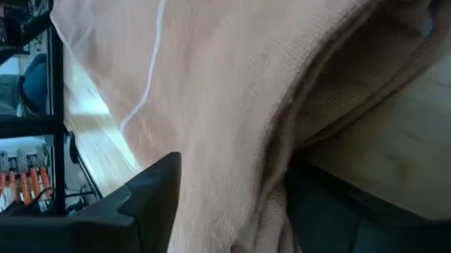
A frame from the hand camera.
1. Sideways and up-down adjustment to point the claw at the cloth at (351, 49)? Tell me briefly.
The move is 3.3 cm to the right and 4.8 cm up.
